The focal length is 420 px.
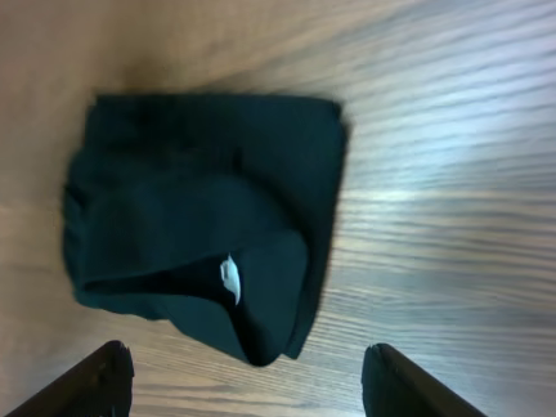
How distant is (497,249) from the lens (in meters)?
0.264

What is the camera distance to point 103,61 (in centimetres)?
37.4

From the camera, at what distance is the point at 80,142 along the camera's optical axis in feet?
1.302

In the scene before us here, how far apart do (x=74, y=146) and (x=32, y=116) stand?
0.227 feet

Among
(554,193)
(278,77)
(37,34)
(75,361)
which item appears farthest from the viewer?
(75,361)

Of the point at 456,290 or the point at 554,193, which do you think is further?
the point at 456,290

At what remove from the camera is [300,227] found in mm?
297

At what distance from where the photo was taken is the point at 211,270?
0.301 meters

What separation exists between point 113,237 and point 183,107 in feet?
0.403

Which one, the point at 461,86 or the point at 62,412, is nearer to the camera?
the point at 62,412

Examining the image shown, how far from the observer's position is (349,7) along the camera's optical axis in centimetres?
28.4

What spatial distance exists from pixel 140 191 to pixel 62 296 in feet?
0.805

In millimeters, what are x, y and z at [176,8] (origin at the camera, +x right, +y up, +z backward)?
(-83, 164, -337)

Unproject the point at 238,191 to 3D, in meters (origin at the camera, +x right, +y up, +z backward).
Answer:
(-0.025, 0.011, -0.265)

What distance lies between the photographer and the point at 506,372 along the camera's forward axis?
270mm

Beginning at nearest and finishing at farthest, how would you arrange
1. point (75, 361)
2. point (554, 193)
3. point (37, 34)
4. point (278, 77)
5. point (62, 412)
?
point (62, 412) → point (554, 193) → point (278, 77) → point (37, 34) → point (75, 361)

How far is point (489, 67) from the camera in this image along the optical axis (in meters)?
0.256

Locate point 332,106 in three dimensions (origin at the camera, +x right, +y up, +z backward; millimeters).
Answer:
(37, 70, -292)

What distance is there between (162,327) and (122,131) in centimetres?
18.1

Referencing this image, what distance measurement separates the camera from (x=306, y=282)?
29.7cm

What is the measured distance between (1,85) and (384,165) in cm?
41.8

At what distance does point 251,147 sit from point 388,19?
0.124 m
